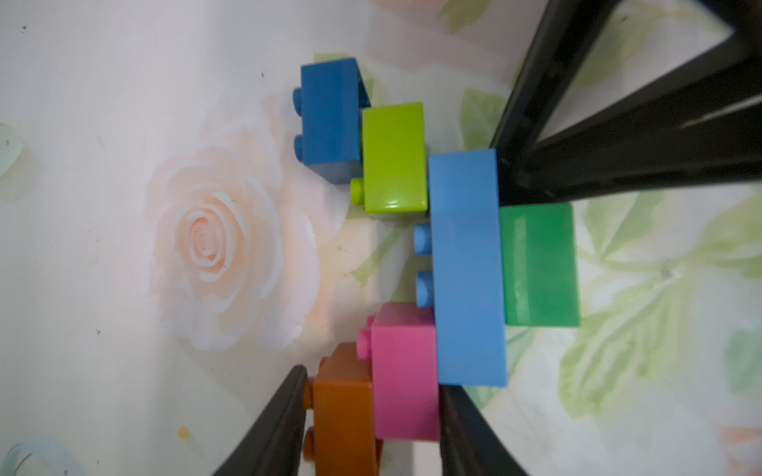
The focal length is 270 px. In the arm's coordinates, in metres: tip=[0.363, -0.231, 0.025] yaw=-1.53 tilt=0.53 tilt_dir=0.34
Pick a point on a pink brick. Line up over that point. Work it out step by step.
Pink brick: at (398, 338)
Going straight down, the gripper lands at: (372, 381)
Gap right in the picture: about 0.011 m
Gap up in the picture: about 0.020 m
Picture right, in the arm's axes = (cos(yaw), sin(yaw)) = (cos(-1.53), sin(-1.53)) = (0.041, -0.999)
Picture up, in the arm's axes = (-sin(yaw), cos(yaw)) = (0.999, 0.041)
Move = gap right * picture right + gap up * picture up = 0.011 * (0.041, -0.999) + 0.020 * (0.999, 0.041) = (0.020, -0.010) m
New position = tip + move = (0.363, -0.231) + (0.020, -0.010) = (0.383, -0.241) m
Distance to move = sqrt(0.020^2 + (-0.010)^2) = 0.022 m
Lined up already (within 0.02 m)? 0.022 >= 0.02, so no
